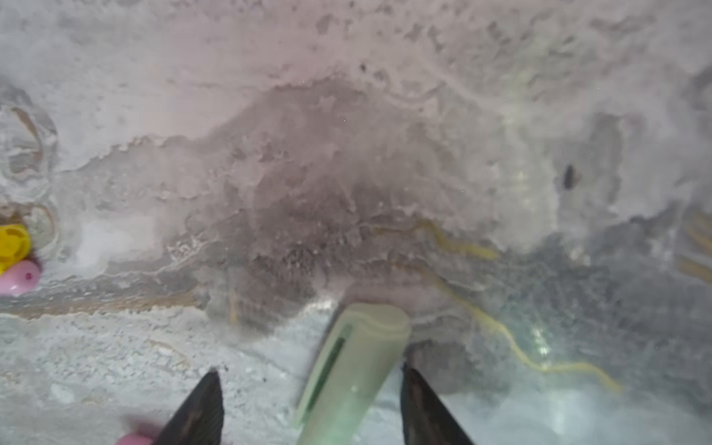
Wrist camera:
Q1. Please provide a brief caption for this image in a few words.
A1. Gripper above a pale green object

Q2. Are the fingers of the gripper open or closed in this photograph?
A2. The gripper is open.

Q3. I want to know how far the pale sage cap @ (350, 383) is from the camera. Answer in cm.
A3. 9.4 cm

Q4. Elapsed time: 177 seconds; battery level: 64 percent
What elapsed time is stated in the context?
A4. The stated elapsed time is 177 seconds.

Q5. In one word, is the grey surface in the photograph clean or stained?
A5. Stained

